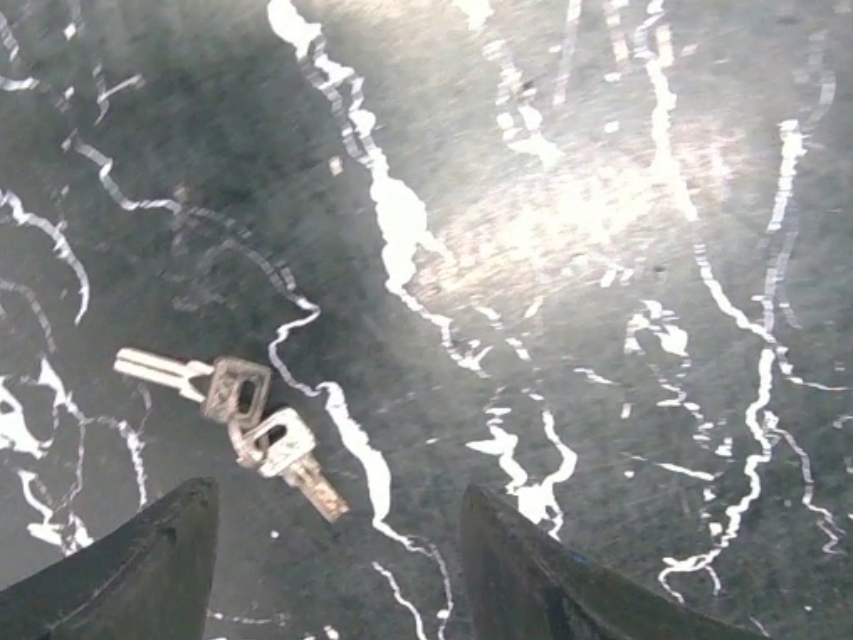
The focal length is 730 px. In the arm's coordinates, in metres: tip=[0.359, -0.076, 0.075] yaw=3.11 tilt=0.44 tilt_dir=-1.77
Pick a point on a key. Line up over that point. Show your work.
Key: at (237, 390)
Going straight down, the gripper lands at: (321, 384)
Offset right in the image ≈ -0.023 m
Offset up in the image ≈ -0.001 m
Image right, in the arm's axes = (cos(yaw), sin(yaw)) = (cos(3.11), sin(3.11)) = (-1.000, 0.032)
Image up, in the arm's axes = (-sin(yaw), cos(yaw)) = (-0.032, -1.000)
Move = offset right × image right + offset up × image up = -0.023 × (-1.000, 0.032) + (-0.001) × (-0.032, -1.000) = (0.023, 0.000) m
Goal = tip + move = (0.359, -0.076) + (0.023, 0.000) = (0.382, -0.076) m
Distance to move = √(0.023² + 0.000²) = 0.023 m
Already lined up (within 0.02 m)? 0.023 ≥ 0.02, so no
